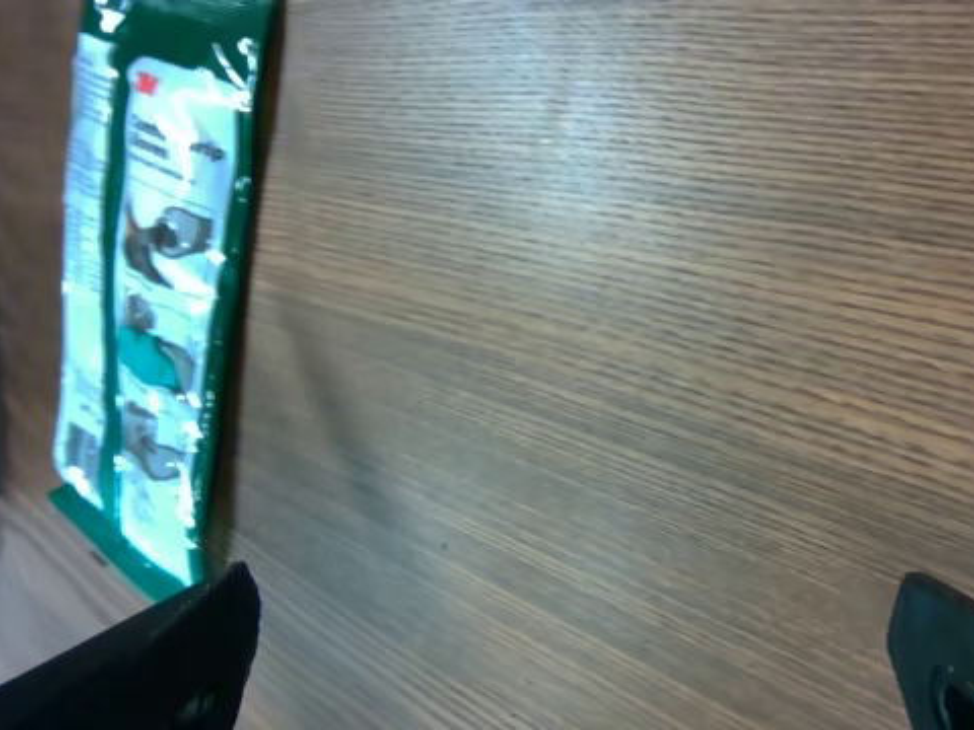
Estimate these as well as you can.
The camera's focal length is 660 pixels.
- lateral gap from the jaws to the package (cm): left by 15.9
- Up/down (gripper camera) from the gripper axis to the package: up
